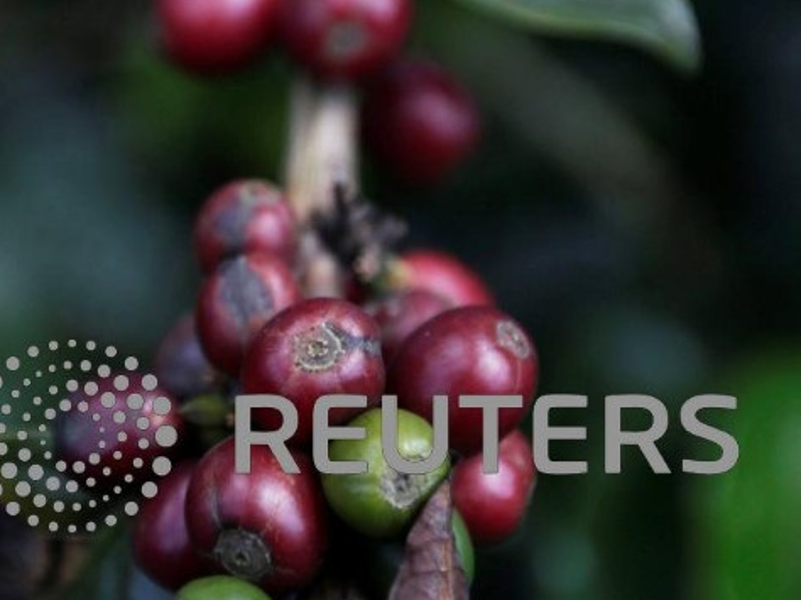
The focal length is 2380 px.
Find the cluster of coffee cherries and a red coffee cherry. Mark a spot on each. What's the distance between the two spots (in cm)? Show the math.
Cluster of coffee cherries: at (306, 364), depth ≈ 21.9 cm
Red coffee cherry: at (257, 518), depth ≈ 21.7 cm
Gap in the image plane ≈ 1.5 cm
Depth gap = 21.9 - 21.7 = 0.2 cm
Distance = √(gap in the image plane² + depth gap²) = √(1.5² + 0.2²) = 1.5 cm
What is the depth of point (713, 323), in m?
0.405
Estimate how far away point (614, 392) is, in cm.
38.3
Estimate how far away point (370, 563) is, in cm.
23.0
